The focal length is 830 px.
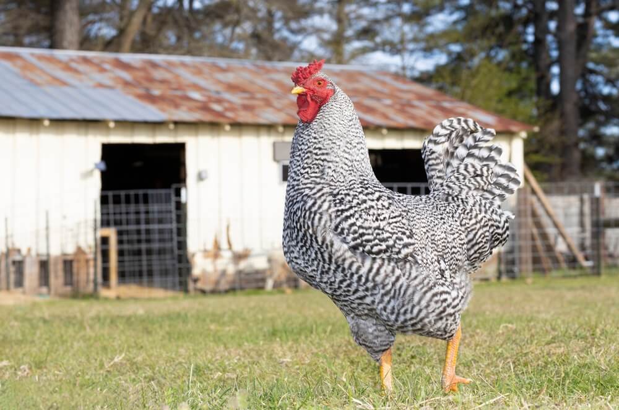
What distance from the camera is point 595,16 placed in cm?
3281

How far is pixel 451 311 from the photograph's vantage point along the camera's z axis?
5.11 metres

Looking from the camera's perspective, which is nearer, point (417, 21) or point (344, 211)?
point (344, 211)

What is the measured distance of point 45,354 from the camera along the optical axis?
7355mm

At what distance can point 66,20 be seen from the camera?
976 inches

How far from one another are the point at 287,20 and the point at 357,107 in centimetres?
1379

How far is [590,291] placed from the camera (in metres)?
13.7

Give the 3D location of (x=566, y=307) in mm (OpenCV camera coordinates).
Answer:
(3337, 1333, 10781)

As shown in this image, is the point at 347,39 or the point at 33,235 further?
the point at 347,39

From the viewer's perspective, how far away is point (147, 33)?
28719mm

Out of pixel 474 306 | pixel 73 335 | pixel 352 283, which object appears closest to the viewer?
pixel 352 283

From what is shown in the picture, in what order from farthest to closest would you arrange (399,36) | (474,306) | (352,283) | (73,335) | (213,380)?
(399,36)
(474,306)
(73,335)
(213,380)
(352,283)

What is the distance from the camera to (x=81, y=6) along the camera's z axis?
28562 millimetres

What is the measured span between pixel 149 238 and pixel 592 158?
25531 mm

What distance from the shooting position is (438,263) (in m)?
5.19

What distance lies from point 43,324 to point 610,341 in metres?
6.54

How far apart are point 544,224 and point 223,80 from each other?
8022 millimetres

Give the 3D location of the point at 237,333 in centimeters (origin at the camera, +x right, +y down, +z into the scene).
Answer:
(-75, 134, 868)

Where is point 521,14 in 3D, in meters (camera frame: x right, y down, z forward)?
(8.70, -7.82, 34.09)

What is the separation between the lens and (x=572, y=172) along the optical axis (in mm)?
31516

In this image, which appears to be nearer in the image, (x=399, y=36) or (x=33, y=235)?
(x=33, y=235)

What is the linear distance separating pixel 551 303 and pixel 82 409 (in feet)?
27.8

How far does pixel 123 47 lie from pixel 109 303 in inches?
604
